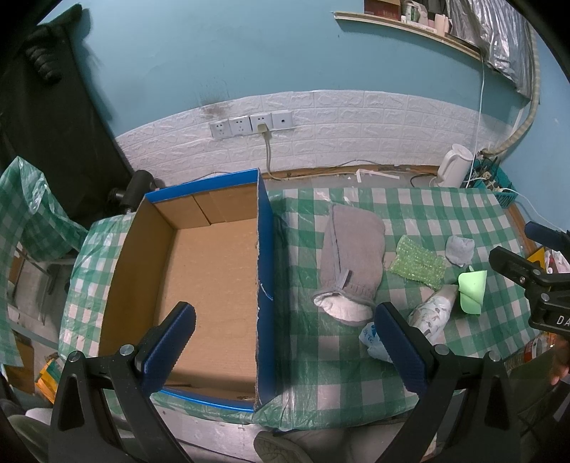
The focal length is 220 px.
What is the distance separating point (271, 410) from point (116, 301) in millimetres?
255

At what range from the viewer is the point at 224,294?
0.321 m

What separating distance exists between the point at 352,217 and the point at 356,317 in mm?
163

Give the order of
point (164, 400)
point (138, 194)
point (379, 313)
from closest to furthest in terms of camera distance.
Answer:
point (379, 313)
point (164, 400)
point (138, 194)

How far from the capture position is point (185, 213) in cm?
37.0

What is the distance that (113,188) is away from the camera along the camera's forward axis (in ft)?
2.547

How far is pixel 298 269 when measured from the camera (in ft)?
1.071

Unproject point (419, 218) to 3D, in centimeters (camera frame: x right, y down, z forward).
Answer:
(26.1, -4.2, 36.1)

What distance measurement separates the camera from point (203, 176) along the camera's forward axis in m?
1.017

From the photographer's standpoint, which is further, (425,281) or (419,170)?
(419,170)

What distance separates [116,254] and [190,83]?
66.3 centimetres

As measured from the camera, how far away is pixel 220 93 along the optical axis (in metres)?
0.666

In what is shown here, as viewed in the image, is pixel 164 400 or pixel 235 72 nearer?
pixel 164 400

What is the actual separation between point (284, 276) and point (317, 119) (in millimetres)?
696

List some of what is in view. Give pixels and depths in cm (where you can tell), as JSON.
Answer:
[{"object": "grey pouch-like cushion", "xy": [352, 249], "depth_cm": 31.4}, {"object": "folded light green foam sheet", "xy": [472, 290]}, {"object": "shoe", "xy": [281, 447]}, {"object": "open blue cardboard box", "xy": [265, 249]}, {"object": "small grey sock", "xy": [459, 249], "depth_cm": 27.4}, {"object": "patterned white roll", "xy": [432, 313], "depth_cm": 17.6}]

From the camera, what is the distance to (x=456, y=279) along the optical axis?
27.8 centimetres

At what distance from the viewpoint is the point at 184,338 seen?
3.42 inches

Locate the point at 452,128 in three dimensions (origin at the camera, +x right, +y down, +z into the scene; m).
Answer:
(0.760, -0.504, 0.667)
